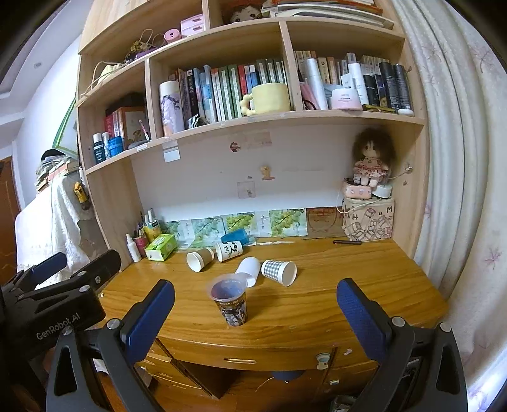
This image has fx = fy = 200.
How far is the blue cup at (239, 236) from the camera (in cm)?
76.8
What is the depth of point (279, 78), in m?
0.475
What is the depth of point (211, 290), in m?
0.412
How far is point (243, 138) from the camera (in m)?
0.715
